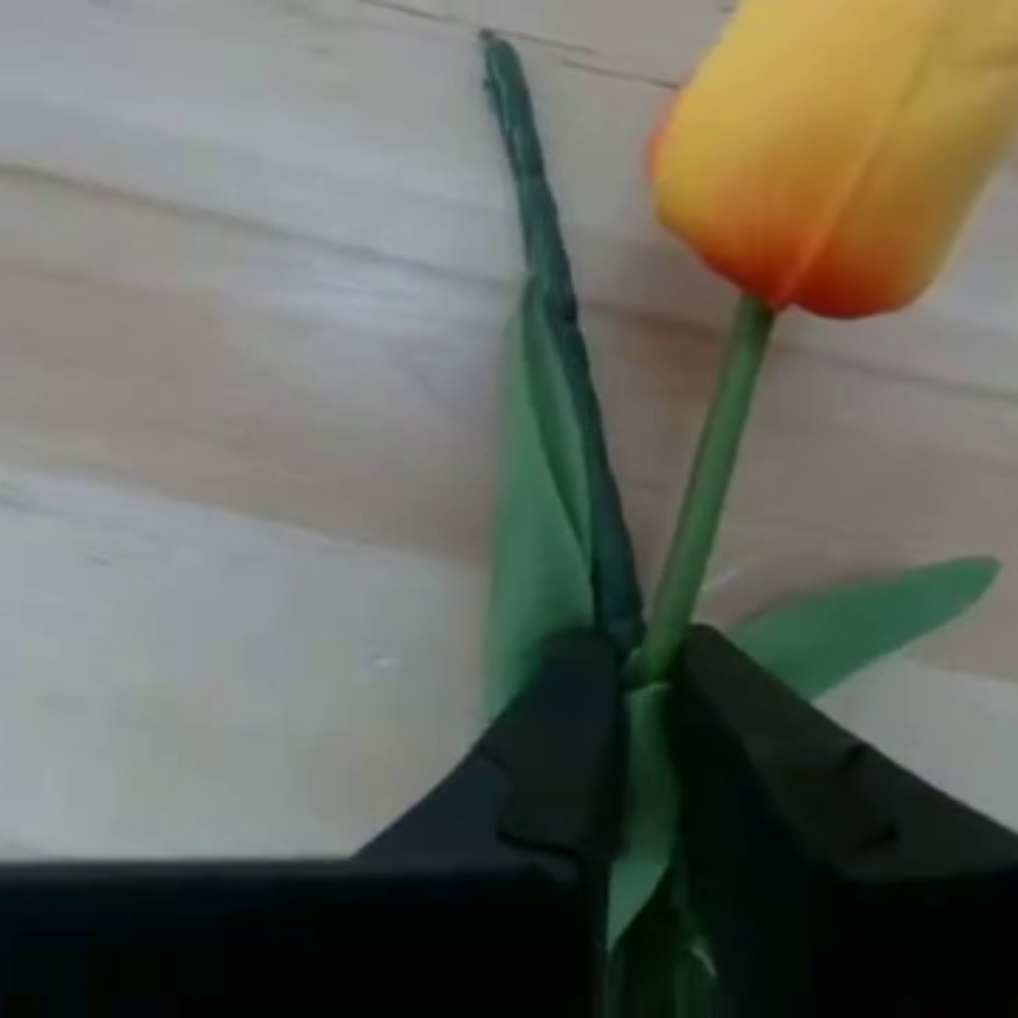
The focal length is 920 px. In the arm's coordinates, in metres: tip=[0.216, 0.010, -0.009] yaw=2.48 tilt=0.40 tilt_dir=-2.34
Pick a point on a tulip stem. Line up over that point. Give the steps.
Tulip stem: pixel (725, 422)
Spot straight below the gripper: (634, 667)
Error right in the image ≈ 0.008 m
Error up in the image ≈ 0.029 m
Image right, in the arm's axes = (cos(yaw), sin(yaw)) = (cos(2.48), sin(2.48)) = (-0.789, 0.614)
Image up, in the arm's axes = (-sin(yaw), cos(yaw)) = (-0.614, -0.789)
Move = error right * image right + error up * image up = 0.008 * (-0.789, 0.614) + 0.029 * (-0.614, -0.789) = (-0.024, -0.018) m
New position = tip + move = (0.216, 0.010) + (-0.024, -0.018) = (0.192, -0.008) m
Length of the move = sqrt((-0.024)^2 + (-0.018)^2) = 0.030 m
Lined up before moving (within 0.02 m)? 0.030 >= 0.02, so no
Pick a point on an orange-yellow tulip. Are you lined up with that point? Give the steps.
Orange-yellow tulip: pixel (852, 108)
Spot straight below the gripper: (634, 667)
Error right in the image ≈ 0.015 m
Error up in the image ≈ 0.054 m
Image right, in the arm's axes = (cos(yaw), sin(yaw)) = (cos(2.48), sin(2.48)) = (-0.789, 0.614)
Image up, in the arm's axes = (-sin(yaw), cos(yaw)) = (-0.614, -0.789)
Move = error right * image right + error up * image up = 0.015 * (-0.789, 0.614) + 0.054 * (-0.614, -0.789) = (-0.045, -0.033) m
New position = tip + move = (0.216, 0.010) + (-0.045, -0.033) = (0.171, -0.023) m
Length of the move = sqrt((-0.045)^2 + (-0.033)^2) = 0.056 m
Lined up (within 0.02 m)? 0.056 >= 0.02, so no
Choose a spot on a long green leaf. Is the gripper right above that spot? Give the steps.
Long green leaf: pixel (827, 634)
Spot straight below the gripper: (634, 667)
Error right in the image ≈ 0.023 m
Error up in the image ≈ 0.004 m
Image right, in the arm's axes = (cos(yaw), sin(yaw)) = (cos(2.48), sin(2.48)) = (-0.789, 0.614)
Image up, in the arm's axes = (-sin(yaw), cos(yaw)) = (-0.614, -0.789)
Move = error right * image right + error up * image up = 0.023 * (-0.789, 0.614) + 0.004 * (-0.614, -0.789) = (-0.021, 0.011) m
New position = tip + move = (0.216, 0.010) + (-0.021, 0.011) = (0.195, 0.021) m
Length of the move = sqrt((-0.021)^2 + 0.011^2) = 0.024 m
Lined up (within 0.02 m)? 0.024 >= 0.02, so no
